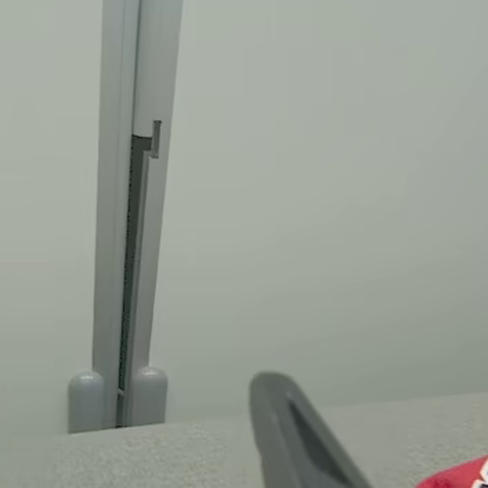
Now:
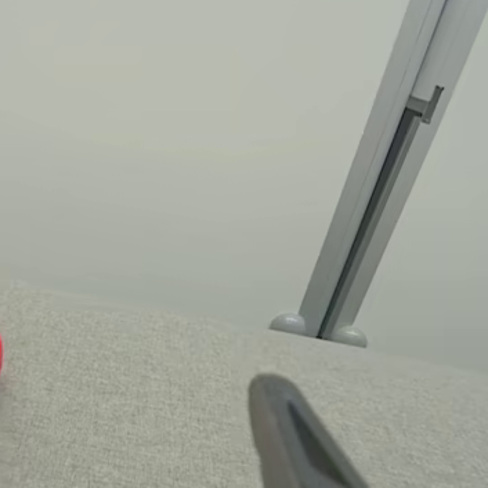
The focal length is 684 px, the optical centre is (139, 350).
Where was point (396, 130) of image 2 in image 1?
[129, 170]
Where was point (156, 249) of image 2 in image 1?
out of view
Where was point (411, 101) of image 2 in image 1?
[135, 139]
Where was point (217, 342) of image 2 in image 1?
out of view
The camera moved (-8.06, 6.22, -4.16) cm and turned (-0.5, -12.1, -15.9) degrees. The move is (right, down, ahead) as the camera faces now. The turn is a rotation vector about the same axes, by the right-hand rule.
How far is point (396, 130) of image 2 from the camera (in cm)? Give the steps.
Same point in image 1: (129, 170)
Lens distortion: small
Without the rotation = (129, 170) rotated by (0.5, 12.1, 15.9) degrees = (326, 183)
Shift in x = 326 - 396 = -70 px
Pixels from centre = 326 - 139 = 187 px
Depth = (focal length × move right - pixels from centre × move ahead) / shift = (684 × (-8.06) - 187 × (-4.16)) / (-70) = (-5513.04 - (-777.92)) / (-70) = -4735.12 / (-70) = 67.6 cm
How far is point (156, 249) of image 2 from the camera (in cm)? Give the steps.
Same point in image 1: out of view, so can't triangulate
Depth ≈ 74.8 cm
